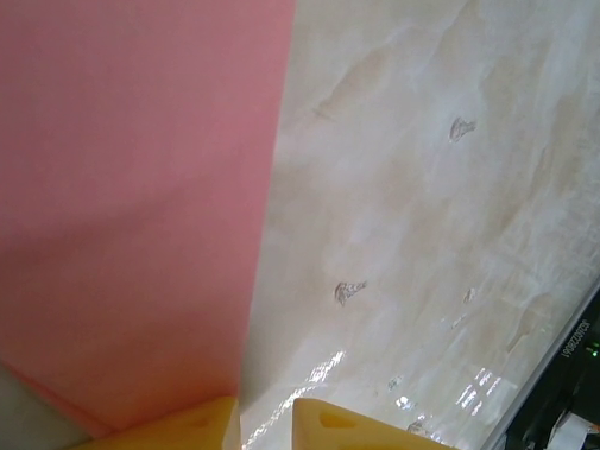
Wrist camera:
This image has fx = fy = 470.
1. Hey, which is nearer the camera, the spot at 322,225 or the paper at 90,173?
The paper at 90,173 is closer to the camera.
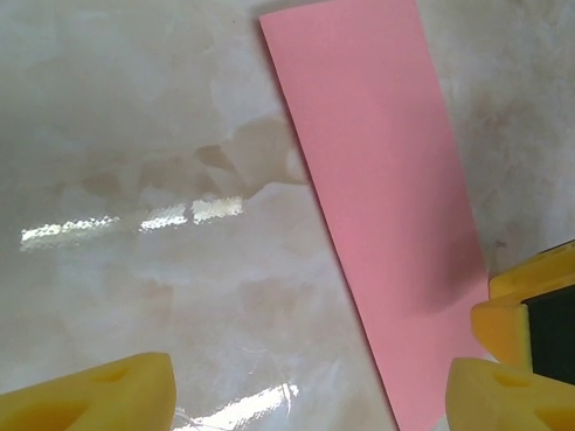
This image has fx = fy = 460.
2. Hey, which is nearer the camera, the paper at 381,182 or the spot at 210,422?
The spot at 210,422 is closer to the camera.
